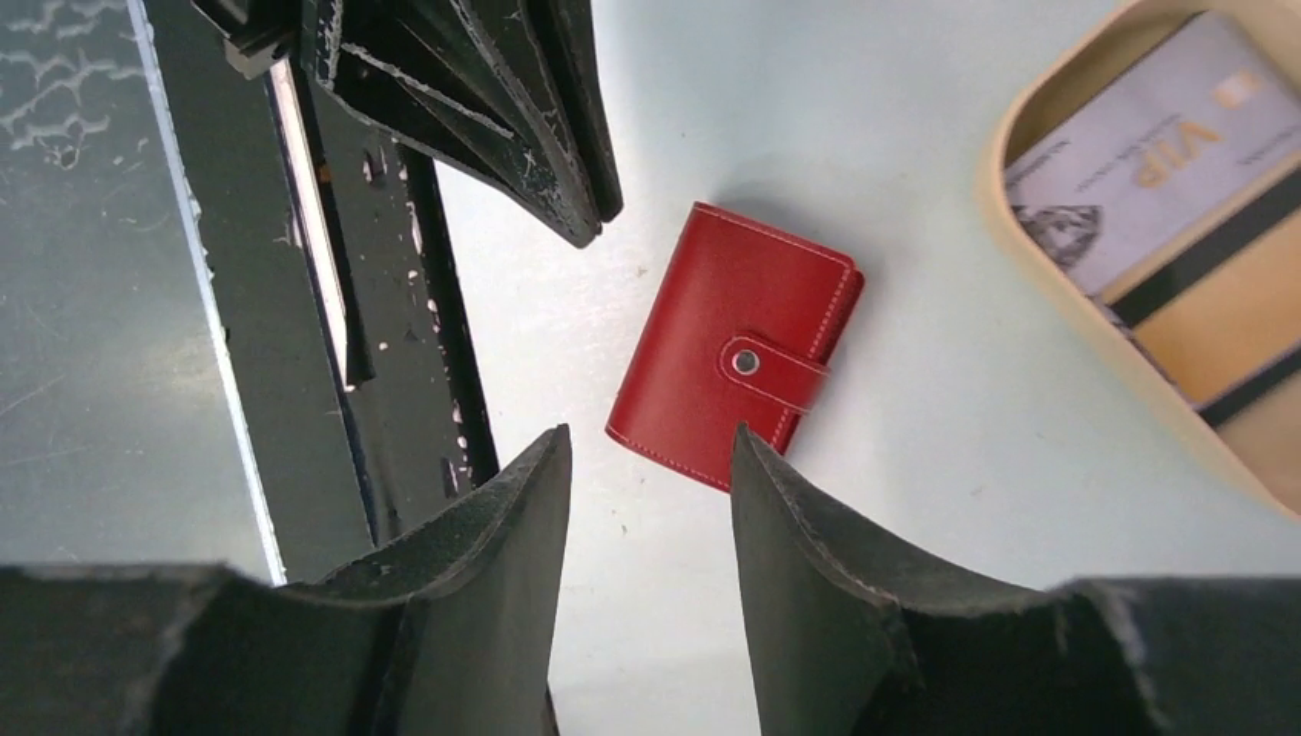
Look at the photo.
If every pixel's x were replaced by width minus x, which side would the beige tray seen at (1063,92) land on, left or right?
left
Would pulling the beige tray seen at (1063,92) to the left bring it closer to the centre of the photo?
yes
